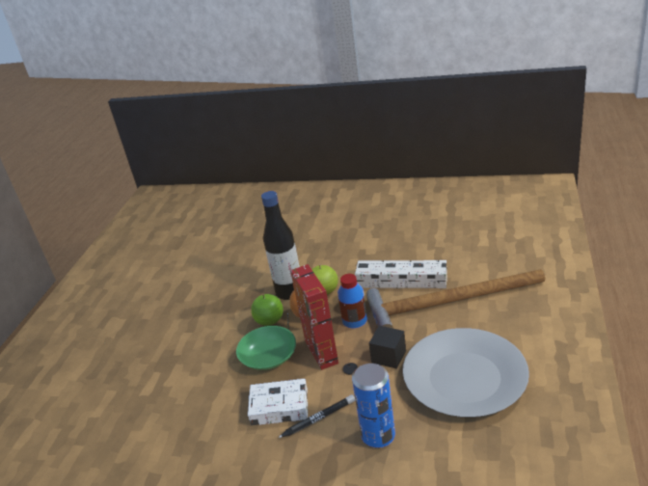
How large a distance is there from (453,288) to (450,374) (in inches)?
8.03

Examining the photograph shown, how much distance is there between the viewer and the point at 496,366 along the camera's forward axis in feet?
3.657

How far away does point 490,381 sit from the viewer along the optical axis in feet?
3.577

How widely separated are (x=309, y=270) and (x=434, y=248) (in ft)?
1.288

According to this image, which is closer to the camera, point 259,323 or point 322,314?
point 322,314

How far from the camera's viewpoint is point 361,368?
3.187ft

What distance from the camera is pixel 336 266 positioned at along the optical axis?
1.420m

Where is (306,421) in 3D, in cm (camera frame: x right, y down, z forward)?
(-2.9, 28.7, 106.1)

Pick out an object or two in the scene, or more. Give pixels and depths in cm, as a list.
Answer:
- bottle [351,302]: 121.3 cm
- bowl [266,347]: 123.1 cm
- can [373,405]: 95.7 cm
- block [388,346]: 112.7 cm

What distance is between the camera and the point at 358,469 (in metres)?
0.988

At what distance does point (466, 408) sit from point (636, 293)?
1605 mm

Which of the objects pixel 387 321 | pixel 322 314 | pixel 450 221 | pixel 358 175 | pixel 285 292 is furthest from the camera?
pixel 358 175

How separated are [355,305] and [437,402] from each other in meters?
0.246

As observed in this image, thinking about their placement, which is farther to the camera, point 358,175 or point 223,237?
point 358,175

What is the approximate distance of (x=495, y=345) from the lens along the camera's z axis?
1141mm

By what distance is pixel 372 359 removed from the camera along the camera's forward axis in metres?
1.160

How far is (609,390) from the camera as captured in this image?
1048 mm

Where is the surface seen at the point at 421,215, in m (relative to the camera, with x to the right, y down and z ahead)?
(0.226, -0.064, 1.540)
